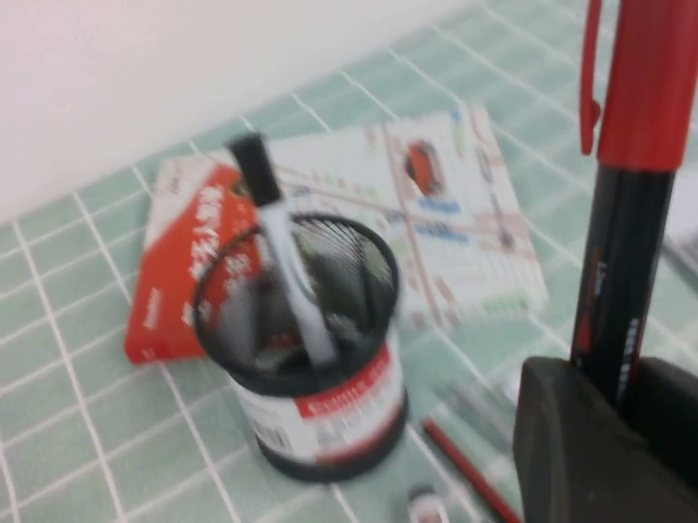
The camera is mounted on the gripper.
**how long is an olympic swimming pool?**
50 metres.

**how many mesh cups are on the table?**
Just one.

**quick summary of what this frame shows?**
A gripper holds a red and black pen above a table with a green and white grid cover, where a black mesh cup, a red and white packet and a few pens are sitting.

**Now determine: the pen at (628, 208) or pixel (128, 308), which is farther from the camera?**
Pixel (128, 308) is further.

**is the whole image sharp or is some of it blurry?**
Partly blurry, especially the background.

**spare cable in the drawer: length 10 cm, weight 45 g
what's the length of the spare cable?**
The spare cable is 10 cm long.

